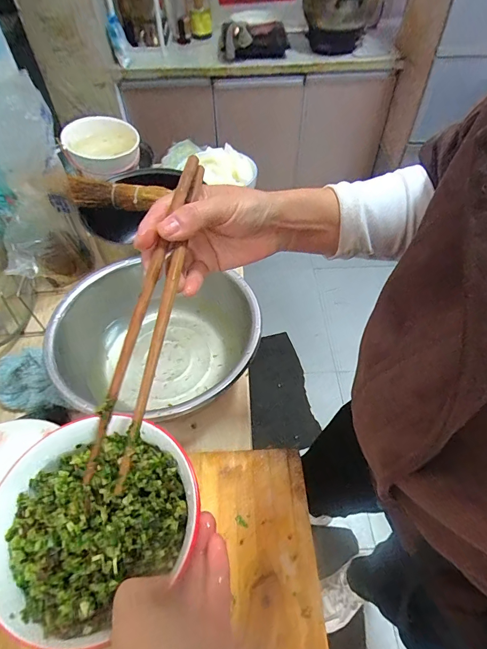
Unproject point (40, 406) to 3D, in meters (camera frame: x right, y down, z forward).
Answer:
(-0.285, 0.116, 0.514)

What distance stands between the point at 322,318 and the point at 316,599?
1176 millimetres

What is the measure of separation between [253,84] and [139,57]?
461 millimetres

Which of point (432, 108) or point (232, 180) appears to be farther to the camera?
point (432, 108)

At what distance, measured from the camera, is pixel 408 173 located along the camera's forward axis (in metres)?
0.332

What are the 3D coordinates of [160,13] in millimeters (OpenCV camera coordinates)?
(-326, -1227, 1452)

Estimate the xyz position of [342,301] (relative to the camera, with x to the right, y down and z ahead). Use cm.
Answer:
(41.2, -9.3, 151.6)

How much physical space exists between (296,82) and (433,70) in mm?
548

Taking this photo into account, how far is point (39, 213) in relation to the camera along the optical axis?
595mm

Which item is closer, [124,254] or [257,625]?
[257,625]

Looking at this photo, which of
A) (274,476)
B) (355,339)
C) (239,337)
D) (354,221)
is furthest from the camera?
(355,339)

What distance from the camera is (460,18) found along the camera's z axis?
3.718 feet

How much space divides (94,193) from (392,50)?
63.34 inches

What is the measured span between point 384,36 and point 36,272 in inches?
69.01

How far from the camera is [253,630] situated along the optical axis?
33.9 cm

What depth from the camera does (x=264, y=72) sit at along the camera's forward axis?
154.3 cm

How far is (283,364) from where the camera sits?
1.374 m

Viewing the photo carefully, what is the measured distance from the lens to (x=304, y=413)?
127.4 cm

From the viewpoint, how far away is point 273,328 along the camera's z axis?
4.707 feet

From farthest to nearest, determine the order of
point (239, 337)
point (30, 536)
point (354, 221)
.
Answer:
point (239, 337) > point (354, 221) > point (30, 536)

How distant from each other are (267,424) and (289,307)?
0.471 metres

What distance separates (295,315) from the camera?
1.462 metres

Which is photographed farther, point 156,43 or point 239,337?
point 156,43
